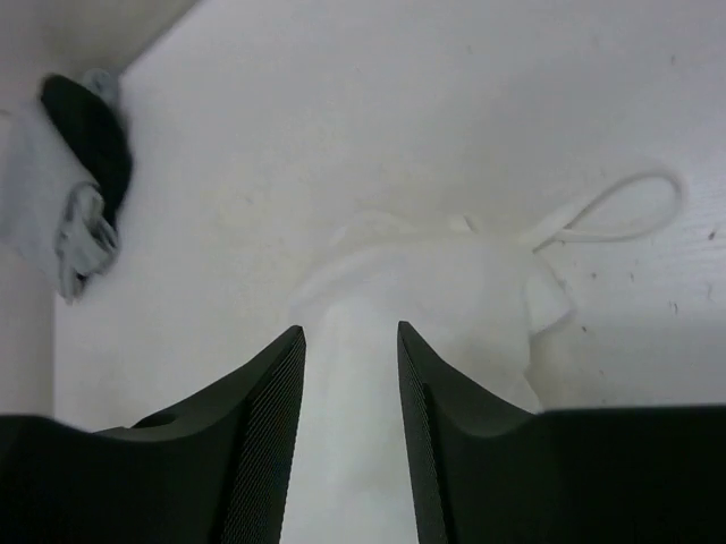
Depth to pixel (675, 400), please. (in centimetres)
16.7 cm.
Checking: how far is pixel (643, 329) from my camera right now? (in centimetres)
17.4 cm.
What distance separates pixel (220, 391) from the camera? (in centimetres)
9.1 cm.
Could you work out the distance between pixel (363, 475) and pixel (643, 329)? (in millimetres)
170 mm.
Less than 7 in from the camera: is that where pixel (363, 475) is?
No.
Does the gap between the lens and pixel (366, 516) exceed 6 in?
Yes.
